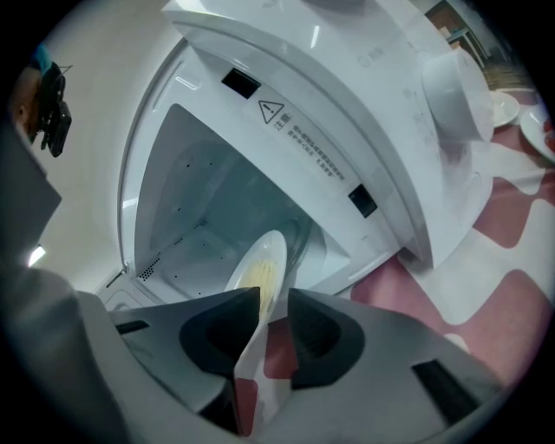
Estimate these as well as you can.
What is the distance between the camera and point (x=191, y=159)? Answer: 156 mm
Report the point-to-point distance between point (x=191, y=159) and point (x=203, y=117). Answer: 124 mm
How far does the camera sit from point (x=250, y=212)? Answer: 364 mm
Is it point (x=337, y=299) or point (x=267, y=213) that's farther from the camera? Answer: point (x=267, y=213)
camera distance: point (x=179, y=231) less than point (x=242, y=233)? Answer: yes
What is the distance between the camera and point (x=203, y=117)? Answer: 61 mm
